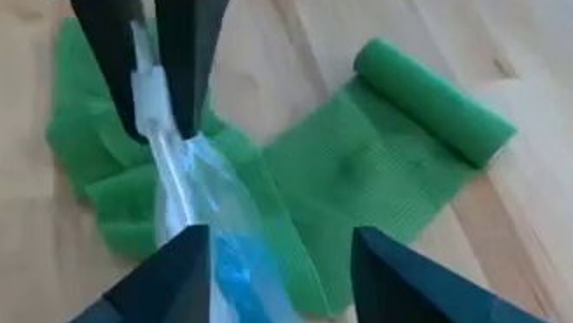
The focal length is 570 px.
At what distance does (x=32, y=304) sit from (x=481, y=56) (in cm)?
32.2

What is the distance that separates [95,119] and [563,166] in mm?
277

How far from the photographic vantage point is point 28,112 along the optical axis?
33.9 centimetres

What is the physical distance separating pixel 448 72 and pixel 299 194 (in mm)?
143

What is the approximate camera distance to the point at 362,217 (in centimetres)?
31.3

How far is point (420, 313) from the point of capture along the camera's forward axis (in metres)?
0.077

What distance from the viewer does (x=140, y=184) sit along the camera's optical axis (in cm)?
29.8

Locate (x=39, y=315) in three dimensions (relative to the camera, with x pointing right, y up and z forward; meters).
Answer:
(-0.123, -0.076, 0.270)

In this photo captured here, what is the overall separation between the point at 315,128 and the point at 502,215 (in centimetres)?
11.6

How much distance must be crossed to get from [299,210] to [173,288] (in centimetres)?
23.9

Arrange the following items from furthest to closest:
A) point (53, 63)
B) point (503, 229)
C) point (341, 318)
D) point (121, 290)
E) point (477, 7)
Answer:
point (477, 7) → point (53, 63) → point (503, 229) → point (341, 318) → point (121, 290)

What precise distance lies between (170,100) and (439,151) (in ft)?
0.800

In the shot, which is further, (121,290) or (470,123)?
(470,123)

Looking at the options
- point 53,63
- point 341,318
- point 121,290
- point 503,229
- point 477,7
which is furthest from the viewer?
point 477,7

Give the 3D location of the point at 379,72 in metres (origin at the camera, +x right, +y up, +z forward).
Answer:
(0.057, 0.055, 0.353)

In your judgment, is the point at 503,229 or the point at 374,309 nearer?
the point at 374,309

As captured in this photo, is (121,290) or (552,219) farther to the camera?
(552,219)

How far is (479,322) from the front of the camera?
71 millimetres

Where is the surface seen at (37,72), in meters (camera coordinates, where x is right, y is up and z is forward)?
(-0.165, 0.059, 0.357)

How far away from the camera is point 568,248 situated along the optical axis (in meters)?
0.319

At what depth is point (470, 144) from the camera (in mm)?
333

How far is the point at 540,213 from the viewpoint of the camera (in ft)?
1.080

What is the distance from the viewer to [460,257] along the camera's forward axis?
0.309 meters
